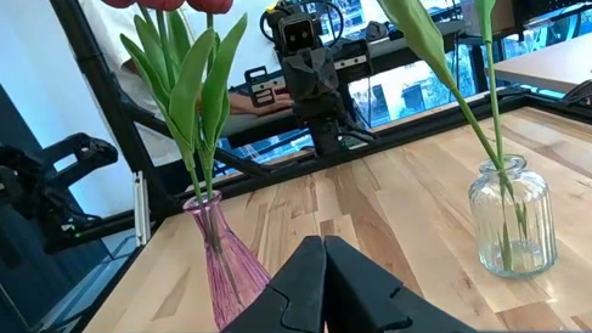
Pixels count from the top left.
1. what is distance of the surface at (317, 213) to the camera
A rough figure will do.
593 mm
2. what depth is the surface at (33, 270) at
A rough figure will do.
2520 mm
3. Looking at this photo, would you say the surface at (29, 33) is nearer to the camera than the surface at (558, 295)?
no
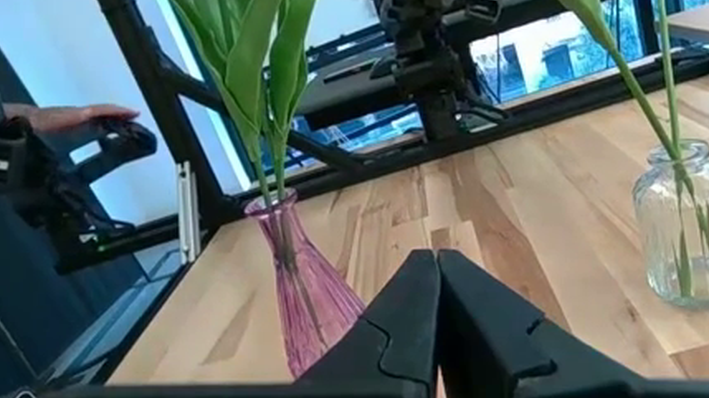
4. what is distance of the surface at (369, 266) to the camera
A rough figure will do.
540 mm
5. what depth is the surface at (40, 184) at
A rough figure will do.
822 mm
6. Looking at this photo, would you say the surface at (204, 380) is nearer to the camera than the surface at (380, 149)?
yes
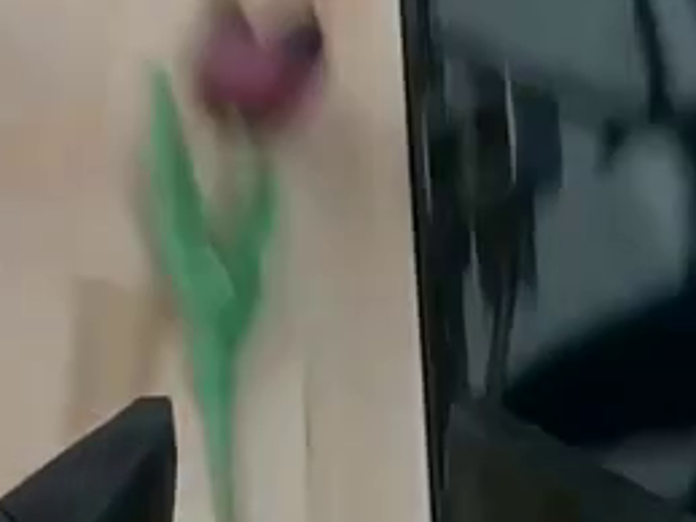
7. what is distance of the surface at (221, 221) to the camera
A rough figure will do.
308 mm
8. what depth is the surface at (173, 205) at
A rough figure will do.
299 mm
